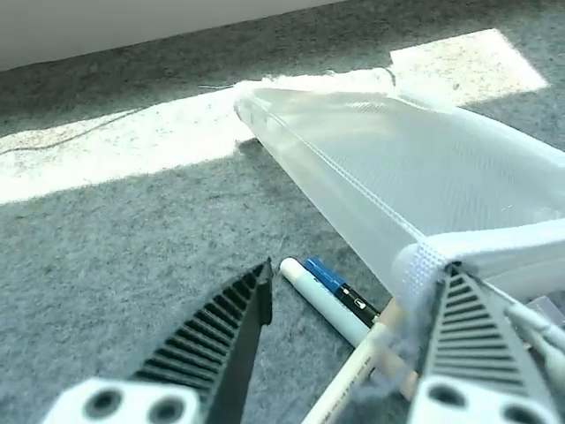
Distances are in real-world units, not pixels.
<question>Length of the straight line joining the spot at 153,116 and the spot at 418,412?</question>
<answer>30.8 centimetres</answer>
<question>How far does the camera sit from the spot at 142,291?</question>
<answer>22.7 centimetres</answer>
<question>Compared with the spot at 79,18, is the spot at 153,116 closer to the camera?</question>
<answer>yes</answer>
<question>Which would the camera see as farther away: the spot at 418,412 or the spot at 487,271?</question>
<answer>the spot at 487,271</answer>
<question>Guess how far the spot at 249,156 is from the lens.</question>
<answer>29.2 centimetres</answer>
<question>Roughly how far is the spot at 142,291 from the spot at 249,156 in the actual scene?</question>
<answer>12.1 centimetres</answer>
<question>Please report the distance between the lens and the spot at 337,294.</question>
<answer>21.3 centimetres</answer>
